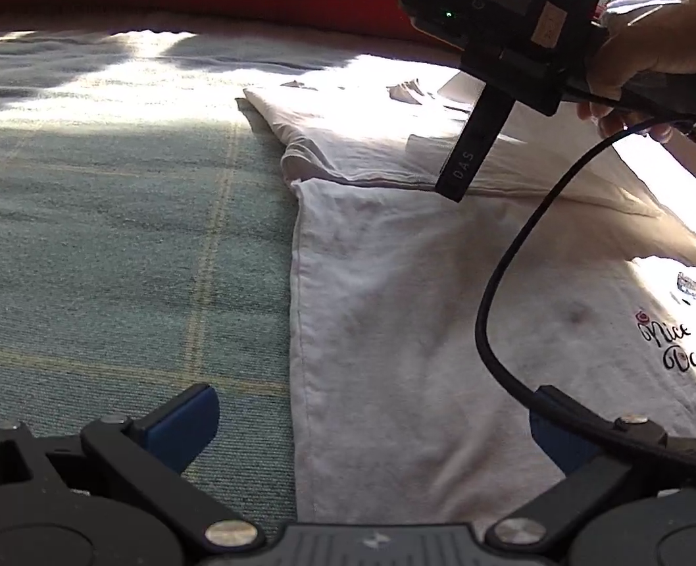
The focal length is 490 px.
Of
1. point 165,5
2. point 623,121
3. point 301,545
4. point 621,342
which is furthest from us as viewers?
point 165,5

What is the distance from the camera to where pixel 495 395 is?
0.215 m

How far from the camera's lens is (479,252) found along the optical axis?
29.3 cm

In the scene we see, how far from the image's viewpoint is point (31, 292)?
0.194 metres

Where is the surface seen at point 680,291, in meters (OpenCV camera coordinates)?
(0.270, 0.008, 0.334)

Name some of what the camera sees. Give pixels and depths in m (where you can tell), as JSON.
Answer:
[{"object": "white T-shirt", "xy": [414, 304], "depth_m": 0.247}, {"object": "black cable", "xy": [506, 258]}, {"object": "green checked bedsheet", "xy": [52, 238], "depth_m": 0.222}]

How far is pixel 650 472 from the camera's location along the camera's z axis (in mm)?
72

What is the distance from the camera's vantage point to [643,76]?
0.204 metres

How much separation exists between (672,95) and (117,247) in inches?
11.67

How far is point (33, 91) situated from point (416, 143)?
341 millimetres

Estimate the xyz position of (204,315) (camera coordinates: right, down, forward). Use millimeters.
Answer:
(-64, 15, 213)

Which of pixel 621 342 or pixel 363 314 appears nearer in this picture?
pixel 363 314

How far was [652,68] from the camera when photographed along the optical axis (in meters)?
0.188

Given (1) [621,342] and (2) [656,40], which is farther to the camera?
(1) [621,342]

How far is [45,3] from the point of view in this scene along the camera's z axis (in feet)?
1.649

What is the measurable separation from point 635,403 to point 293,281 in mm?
195

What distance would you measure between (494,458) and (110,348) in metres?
0.166

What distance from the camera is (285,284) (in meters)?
0.240
